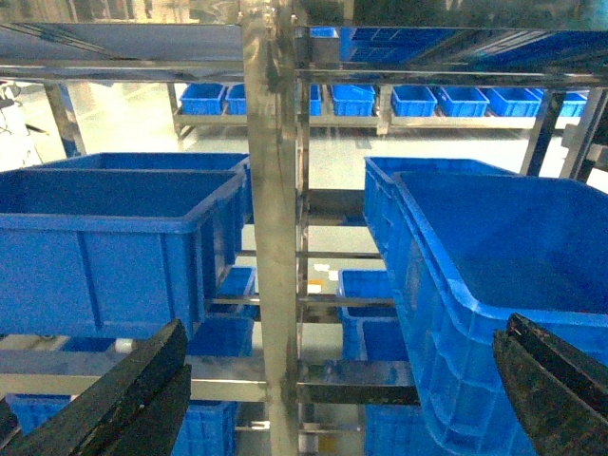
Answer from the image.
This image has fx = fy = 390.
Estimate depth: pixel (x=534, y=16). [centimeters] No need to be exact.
The camera is 27 centimeters from pixel (x=534, y=16).
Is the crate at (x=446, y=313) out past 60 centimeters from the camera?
No
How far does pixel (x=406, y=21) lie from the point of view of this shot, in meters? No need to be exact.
Pixel (x=406, y=21) sits about 0.27 meters away.
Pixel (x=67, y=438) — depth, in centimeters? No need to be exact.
It's 6 centimeters away.
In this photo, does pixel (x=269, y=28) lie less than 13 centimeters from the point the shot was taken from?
No
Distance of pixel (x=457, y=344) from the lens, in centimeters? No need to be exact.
Close to 33 centimeters.
